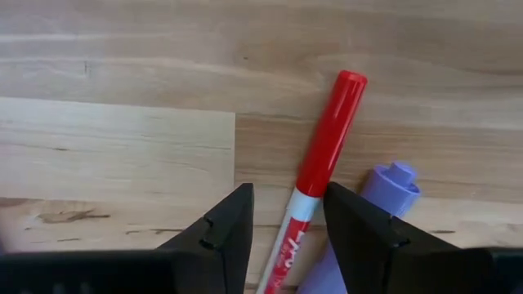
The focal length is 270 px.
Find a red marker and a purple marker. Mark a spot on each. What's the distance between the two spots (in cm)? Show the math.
Red marker: at (319, 164), depth: about 10.1 cm
Purple marker: at (391, 190), depth: about 10.0 cm
Offset across the image: about 2.9 cm
Depth offset = 10.1 - 10.0 = 0.1 cm
Total distance = sqrt(offset across the image^2 + depth offset^2) = sqrt(2.9^2 + 0.1^2) = 2.9 cm
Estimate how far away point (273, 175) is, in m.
0.11
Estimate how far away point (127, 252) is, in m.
0.04
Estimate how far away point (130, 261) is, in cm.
3.6
